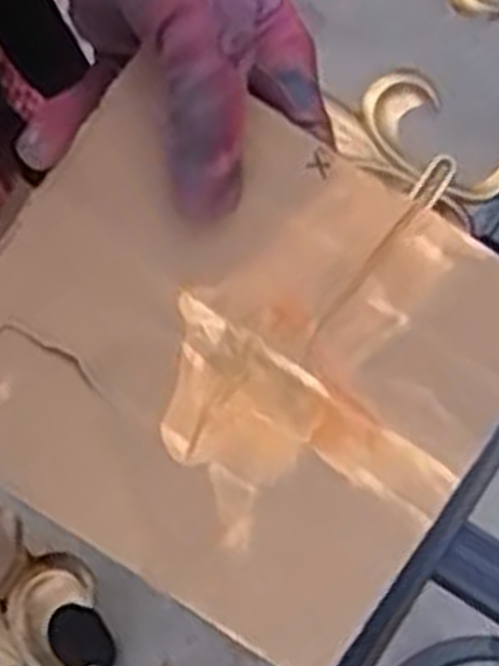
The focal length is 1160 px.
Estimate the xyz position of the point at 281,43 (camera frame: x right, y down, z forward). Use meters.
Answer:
(0.010, -0.087, 0.351)

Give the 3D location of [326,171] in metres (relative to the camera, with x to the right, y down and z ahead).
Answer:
(0.023, -0.049, 0.351)

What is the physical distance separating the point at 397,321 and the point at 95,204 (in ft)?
0.33

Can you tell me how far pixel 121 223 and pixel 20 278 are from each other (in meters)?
0.04

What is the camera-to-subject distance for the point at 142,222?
1.184ft

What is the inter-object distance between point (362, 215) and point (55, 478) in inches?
4.77

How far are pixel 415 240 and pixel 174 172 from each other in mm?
75

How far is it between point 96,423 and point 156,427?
18 millimetres

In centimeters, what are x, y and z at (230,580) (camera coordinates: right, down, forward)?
(-0.6, 7.3, 33.8)

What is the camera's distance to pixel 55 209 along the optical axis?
35.8cm

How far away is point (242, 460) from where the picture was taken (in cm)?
34.6

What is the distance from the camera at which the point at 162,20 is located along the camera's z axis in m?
0.33

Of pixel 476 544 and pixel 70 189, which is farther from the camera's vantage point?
pixel 476 544

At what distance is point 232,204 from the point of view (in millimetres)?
355

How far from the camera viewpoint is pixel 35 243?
355 mm

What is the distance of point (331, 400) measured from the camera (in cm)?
34.7

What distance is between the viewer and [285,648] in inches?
13.02

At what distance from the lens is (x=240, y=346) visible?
0.35 meters

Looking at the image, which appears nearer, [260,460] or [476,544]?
[260,460]

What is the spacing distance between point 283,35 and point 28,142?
0.274 ft
